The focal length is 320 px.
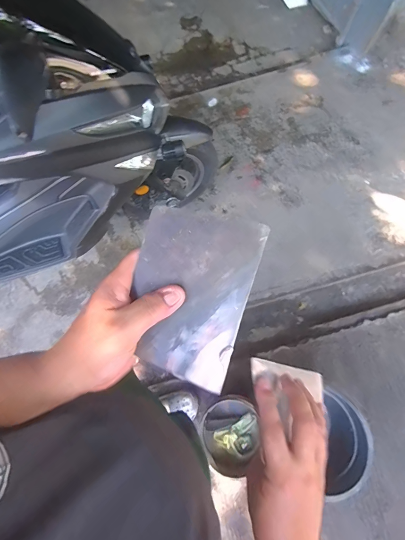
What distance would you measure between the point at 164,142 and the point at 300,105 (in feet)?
3.927

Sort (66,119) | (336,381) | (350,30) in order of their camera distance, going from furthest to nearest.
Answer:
(350,30), (336,381), (66,119)

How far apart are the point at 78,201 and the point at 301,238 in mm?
1019

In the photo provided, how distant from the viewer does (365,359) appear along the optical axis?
1.376m

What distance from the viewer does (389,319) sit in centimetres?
138.8

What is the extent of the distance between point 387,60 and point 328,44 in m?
0.436

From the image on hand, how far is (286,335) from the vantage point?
150.7cm

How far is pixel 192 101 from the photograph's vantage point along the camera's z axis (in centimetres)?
185.0

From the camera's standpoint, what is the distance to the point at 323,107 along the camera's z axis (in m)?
1.776

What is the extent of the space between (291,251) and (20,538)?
1436mm

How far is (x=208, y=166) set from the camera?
1.384 m

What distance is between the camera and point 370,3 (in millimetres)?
1609

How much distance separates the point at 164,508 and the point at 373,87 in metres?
2.170

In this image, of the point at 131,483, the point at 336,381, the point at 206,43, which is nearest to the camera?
the point at 131,483

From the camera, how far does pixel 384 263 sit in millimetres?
1469

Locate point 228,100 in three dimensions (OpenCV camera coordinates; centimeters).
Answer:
(15.1, -101.3, 179.6)

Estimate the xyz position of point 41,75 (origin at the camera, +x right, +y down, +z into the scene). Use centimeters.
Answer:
(-23.5, -28.4, 42.0)

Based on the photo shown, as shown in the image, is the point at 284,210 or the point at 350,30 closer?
the point at 284,210

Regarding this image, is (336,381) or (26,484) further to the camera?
(336,381)

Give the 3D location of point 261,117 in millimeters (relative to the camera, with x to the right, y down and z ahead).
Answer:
(341, -889, 1771)

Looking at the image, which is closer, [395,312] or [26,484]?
[26,484]

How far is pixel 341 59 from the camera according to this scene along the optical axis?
1808 mm

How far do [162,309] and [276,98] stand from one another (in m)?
1.919
